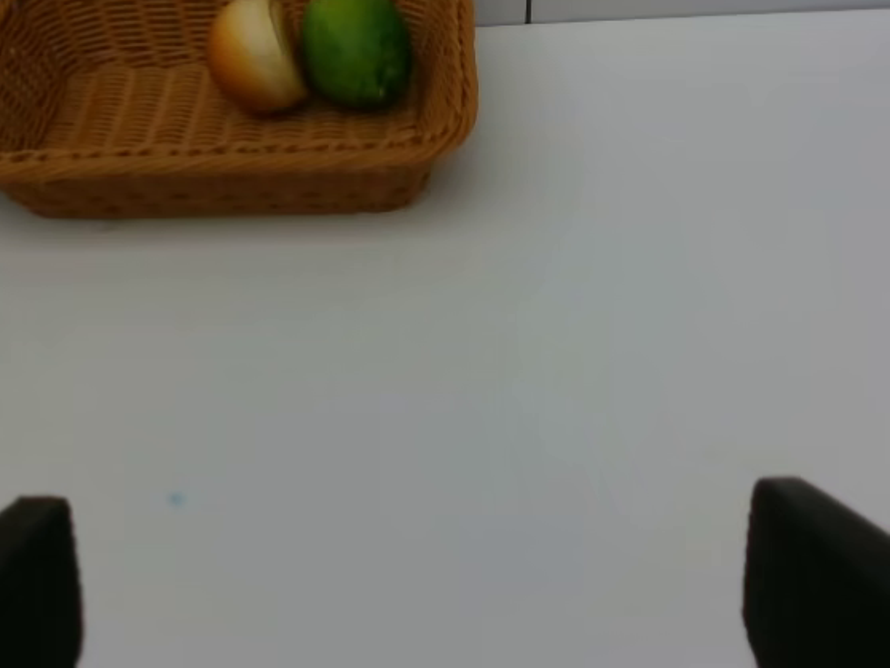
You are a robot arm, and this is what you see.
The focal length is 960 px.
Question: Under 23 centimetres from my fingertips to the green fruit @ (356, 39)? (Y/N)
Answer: N

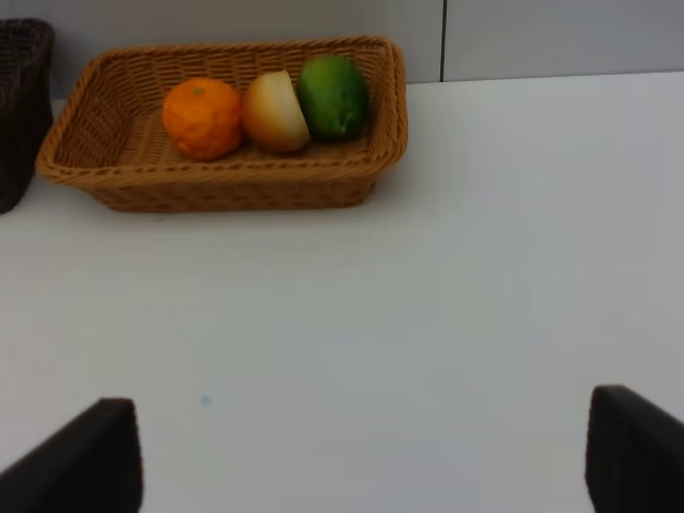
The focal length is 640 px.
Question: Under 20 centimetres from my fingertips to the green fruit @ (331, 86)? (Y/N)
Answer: N

